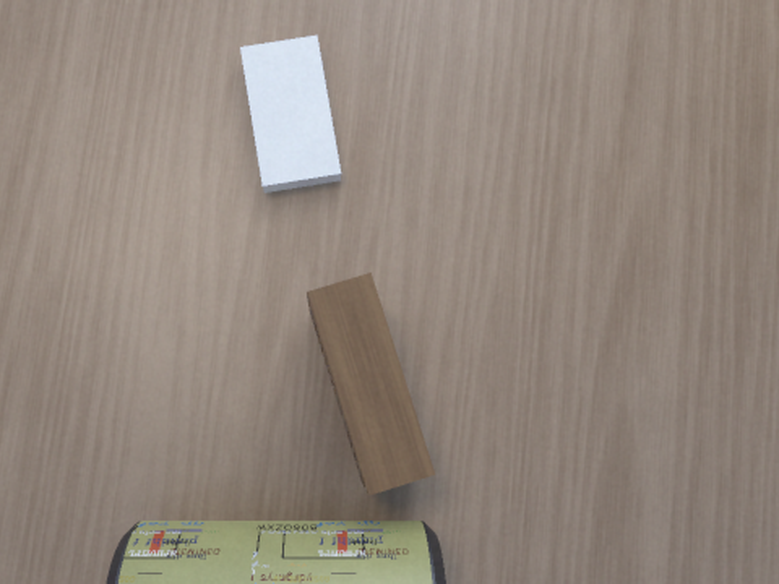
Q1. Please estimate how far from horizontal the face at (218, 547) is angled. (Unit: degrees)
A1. 58

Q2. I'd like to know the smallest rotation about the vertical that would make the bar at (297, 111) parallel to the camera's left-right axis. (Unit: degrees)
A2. 80

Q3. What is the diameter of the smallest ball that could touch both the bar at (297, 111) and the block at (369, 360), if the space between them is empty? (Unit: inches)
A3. 2.0

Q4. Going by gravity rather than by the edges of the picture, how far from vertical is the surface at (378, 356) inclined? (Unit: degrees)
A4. 90

